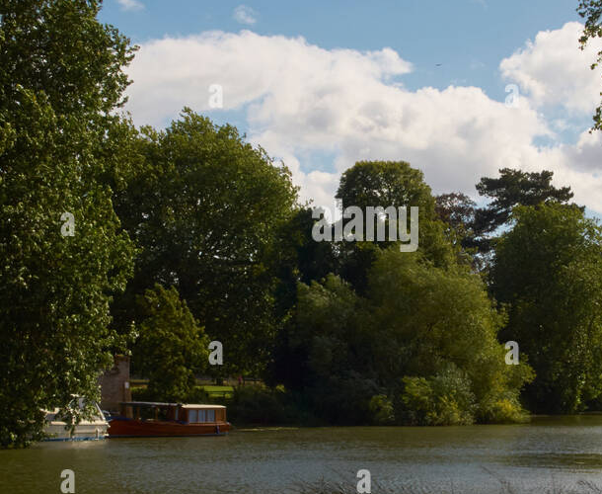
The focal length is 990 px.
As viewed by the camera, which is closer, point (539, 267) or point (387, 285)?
point (387, 285)

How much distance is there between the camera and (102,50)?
38.6 metres

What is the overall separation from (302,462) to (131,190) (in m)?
32.8

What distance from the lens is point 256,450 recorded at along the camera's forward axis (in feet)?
127

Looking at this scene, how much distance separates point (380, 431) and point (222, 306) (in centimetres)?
1653

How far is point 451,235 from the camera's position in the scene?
234 feet

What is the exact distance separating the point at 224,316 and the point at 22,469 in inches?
1273

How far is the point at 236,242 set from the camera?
63.3 metres

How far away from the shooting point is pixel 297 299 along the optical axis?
62516 millimetres

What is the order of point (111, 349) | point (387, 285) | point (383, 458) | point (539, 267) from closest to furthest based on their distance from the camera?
1. point (383, 458)
2. point (111, 349)
3. point (387, 285)
4. point (539, 267)

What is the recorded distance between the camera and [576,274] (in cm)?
6948

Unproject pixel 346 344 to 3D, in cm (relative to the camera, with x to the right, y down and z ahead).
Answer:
(270, 571, 5807)

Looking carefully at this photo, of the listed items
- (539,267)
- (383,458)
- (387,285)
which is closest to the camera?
(383,458)

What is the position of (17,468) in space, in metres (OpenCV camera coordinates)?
(-8.57, 6.73, 30.60)

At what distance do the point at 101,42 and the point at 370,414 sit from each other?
2644cm

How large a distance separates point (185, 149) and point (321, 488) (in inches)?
1717

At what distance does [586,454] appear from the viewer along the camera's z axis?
3574 centimetres

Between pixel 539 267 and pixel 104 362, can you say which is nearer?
pixel 104 362

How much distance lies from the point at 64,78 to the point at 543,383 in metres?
44.4

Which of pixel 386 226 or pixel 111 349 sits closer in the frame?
pixel 111 349

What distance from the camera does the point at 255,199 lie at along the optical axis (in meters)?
64.7

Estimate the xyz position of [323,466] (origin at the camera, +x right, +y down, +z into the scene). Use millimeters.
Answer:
(708, 6930, 31212)

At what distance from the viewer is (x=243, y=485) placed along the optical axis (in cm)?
2606
